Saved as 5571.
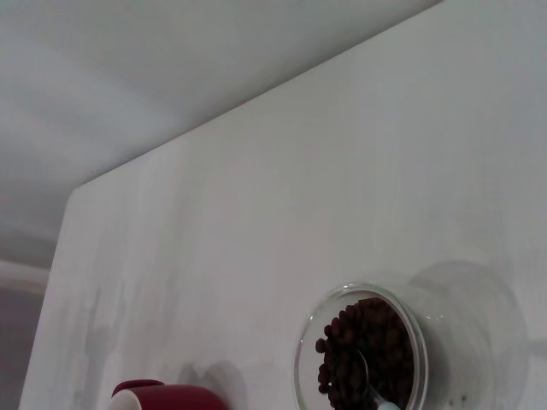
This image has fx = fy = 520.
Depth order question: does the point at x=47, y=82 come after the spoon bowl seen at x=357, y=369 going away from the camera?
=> yes
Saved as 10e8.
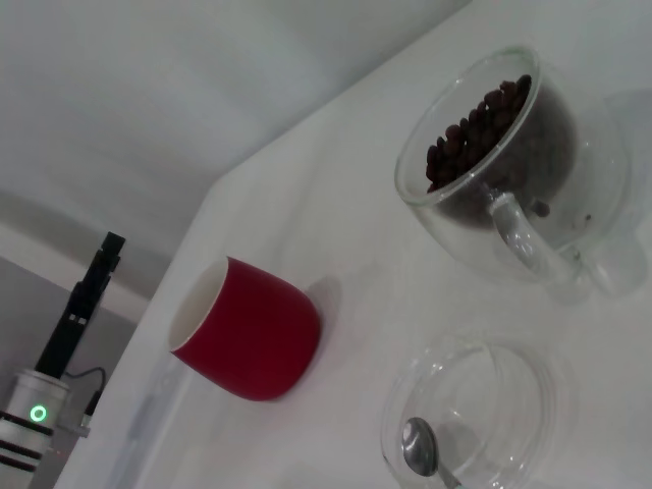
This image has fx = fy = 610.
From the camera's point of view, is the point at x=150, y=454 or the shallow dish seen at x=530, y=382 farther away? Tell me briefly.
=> The point at x=150, y=454 is the more distant one.
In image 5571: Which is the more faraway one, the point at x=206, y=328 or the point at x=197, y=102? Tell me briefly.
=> The point at x=197, y=102 is more distant.
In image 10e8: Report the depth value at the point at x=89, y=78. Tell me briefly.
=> Somewhere near 914 millimetres.
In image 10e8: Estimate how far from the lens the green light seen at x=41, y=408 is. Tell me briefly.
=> The green light seen at x=41, y=408 sits about 614 millimetres away.
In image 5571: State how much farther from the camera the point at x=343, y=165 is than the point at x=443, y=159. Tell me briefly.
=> Looks like 71 millimetres.
